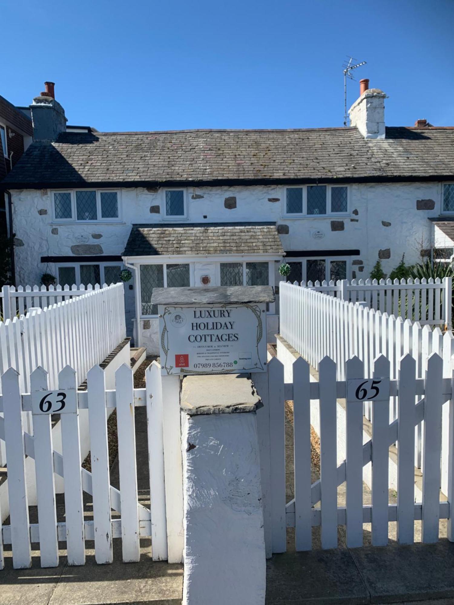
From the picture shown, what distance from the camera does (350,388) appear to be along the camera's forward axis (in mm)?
2975

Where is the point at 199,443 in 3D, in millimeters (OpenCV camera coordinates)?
(-136, 684, 2375)

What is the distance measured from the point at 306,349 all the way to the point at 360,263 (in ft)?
24.6

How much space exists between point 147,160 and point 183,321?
1328 cm

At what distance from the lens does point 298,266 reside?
1438 centimetres

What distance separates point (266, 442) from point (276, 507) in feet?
1.39

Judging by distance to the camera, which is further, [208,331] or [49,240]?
[49,240]

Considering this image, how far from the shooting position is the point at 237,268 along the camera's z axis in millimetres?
13211

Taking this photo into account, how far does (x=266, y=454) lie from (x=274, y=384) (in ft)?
1.38

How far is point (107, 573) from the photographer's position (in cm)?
283

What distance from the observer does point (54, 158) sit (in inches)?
589

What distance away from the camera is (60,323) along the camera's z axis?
541cm

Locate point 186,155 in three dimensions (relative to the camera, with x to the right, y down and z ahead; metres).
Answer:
(-1.27, -4.63, 15.38)

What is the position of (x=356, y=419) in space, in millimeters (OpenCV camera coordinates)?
(795, 722, 3006)

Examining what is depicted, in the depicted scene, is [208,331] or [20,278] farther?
[20,278]

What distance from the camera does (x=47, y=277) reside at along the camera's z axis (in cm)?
1370

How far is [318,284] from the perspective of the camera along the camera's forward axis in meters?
9.98

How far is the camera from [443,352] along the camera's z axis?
3.41 meters

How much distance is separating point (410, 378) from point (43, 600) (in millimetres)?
2400

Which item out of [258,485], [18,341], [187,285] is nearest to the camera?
[258,485]

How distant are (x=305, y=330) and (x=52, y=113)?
1237 centimetres

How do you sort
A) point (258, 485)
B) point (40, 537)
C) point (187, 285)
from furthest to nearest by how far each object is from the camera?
1. point (187, 285)
2. point (40, 537)
3. point (258, 485)
